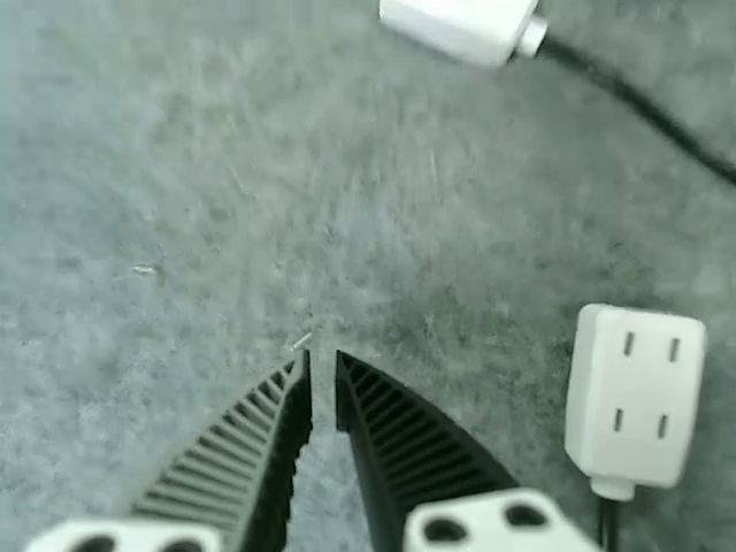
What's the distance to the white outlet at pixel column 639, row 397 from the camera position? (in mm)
approximately 132 millimetres
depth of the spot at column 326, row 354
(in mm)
approximately 156 millimetres
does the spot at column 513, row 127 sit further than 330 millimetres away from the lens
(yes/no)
no
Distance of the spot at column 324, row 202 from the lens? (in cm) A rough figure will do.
approximately 16 centimetres
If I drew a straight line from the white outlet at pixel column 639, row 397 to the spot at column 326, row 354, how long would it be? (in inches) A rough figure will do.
approximately 3 inches
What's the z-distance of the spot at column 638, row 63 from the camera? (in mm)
approximately 162 millimetres
